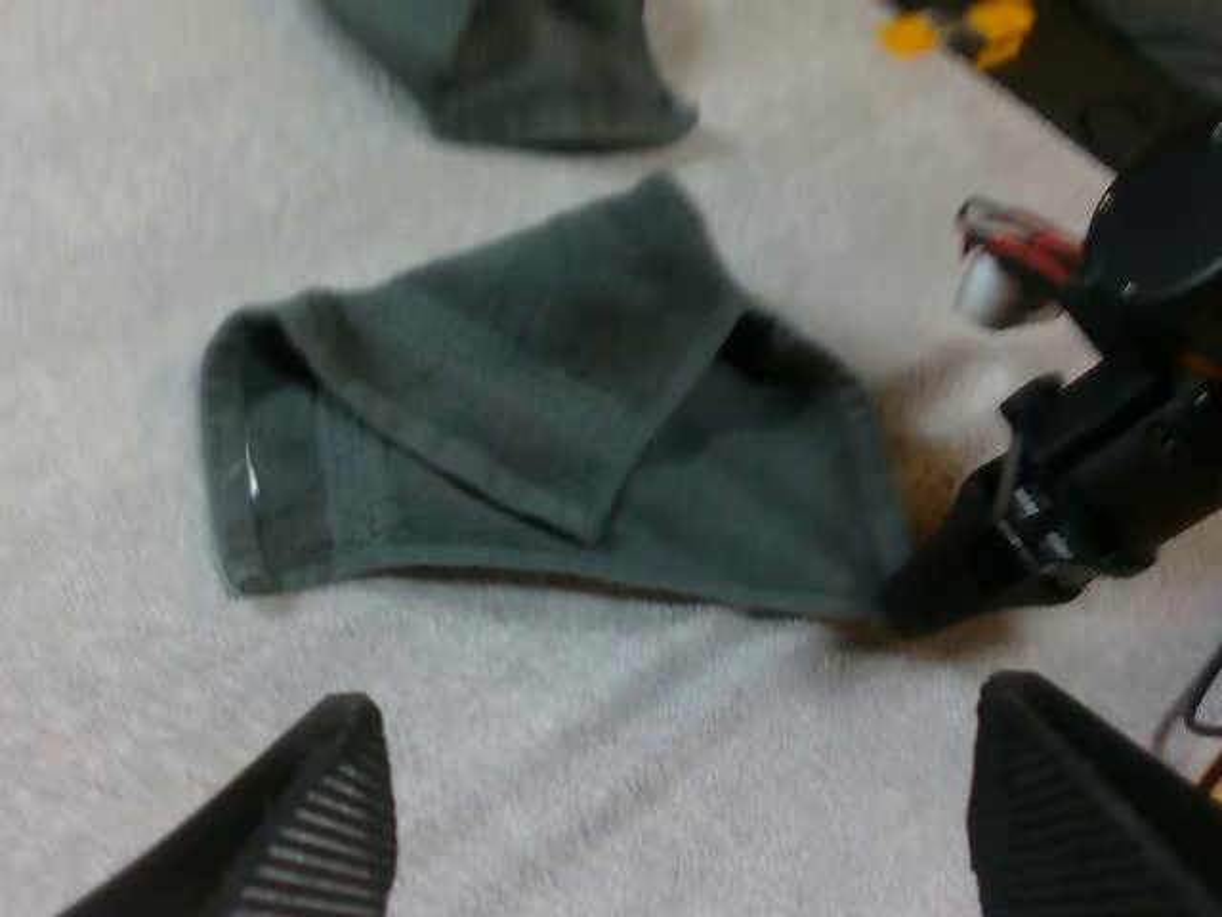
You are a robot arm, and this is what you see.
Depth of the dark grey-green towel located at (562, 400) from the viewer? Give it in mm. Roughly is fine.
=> 469
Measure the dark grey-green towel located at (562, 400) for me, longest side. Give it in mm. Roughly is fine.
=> 277
